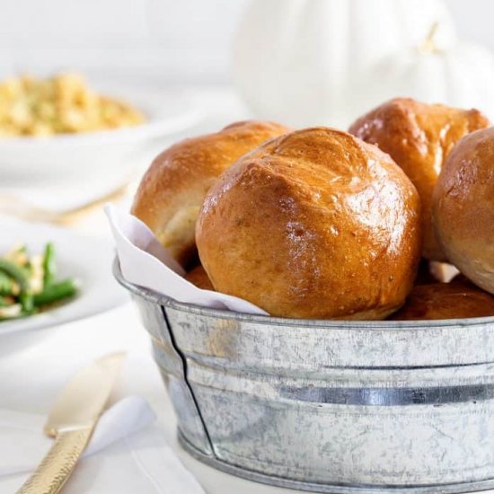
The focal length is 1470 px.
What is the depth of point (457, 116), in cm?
54.9
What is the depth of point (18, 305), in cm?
72.9
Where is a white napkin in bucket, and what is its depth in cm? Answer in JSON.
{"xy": [161, 267], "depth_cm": 49.9}
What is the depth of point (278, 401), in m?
0.49
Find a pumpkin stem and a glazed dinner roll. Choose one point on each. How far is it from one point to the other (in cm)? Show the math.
Pumpkin stem: pixel (430, 41), depth ≈ 101.2 cm
Glazed dinner roll: pixel (313, 229), depth ≈ 47.1 cm
Difference across the image ≈ 17.1 cm
Depth difference = 101.2 - 47.1 = 54.1 cm
Total distance = √(difference across the image² + depth difference²) = √(17.1² + 54.1²) = 56.7 cm
